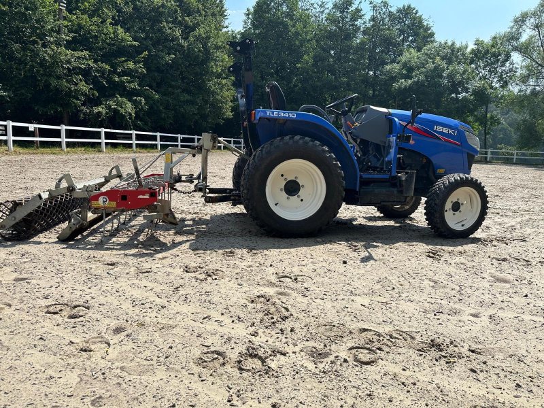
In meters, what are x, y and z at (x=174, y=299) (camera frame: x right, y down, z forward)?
(-0.68, 0.67, 2.87)

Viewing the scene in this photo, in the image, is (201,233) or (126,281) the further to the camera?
(201,233)

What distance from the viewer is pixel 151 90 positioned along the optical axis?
27.9 m

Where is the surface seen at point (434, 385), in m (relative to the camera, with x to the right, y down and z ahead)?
(0.79, 0.89, 2.01)

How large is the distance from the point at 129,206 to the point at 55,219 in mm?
1071

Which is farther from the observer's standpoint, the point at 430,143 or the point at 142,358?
the point at 430,143

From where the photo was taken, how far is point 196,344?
2285 mm

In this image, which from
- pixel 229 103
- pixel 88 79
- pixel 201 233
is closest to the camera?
pixel 201 233

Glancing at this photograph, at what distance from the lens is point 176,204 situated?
6.76 meters

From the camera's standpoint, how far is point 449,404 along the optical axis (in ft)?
6.14

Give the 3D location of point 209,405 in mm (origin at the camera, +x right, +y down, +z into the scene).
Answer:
(-277, 887, 1805)

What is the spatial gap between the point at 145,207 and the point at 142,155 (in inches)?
551

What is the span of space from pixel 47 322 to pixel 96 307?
0.30 meters

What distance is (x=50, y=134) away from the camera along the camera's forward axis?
21.1 metres

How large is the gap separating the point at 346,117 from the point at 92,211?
3646 millimetres

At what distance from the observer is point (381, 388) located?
1.96 m

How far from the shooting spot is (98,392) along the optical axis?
1849 mm

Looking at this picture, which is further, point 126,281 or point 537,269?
point 537,269

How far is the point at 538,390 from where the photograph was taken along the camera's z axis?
6.51 ft

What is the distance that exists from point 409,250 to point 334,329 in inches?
87.0

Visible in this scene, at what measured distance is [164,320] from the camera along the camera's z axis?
100 inches

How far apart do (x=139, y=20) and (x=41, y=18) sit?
9499 mm

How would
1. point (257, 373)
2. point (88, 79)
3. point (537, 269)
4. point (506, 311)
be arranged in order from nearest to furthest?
1. point (257, 373)
2. point (506, 311)
3. point (537, 269)
4. point (88, 79)
